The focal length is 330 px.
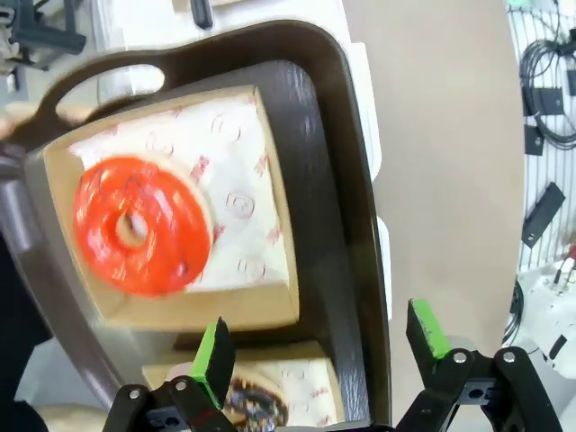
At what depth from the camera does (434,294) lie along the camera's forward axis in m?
0.506

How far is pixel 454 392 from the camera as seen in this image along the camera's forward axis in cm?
7.2

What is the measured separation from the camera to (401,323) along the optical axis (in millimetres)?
514

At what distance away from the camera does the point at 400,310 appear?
50.6 cm

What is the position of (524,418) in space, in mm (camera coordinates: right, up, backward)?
(66, -53, -59)

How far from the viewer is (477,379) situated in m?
0.078

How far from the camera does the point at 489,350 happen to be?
1.817ft

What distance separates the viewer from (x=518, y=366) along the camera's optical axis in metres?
0.074

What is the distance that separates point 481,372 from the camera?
0.081 metres

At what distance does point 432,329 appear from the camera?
0.343ft
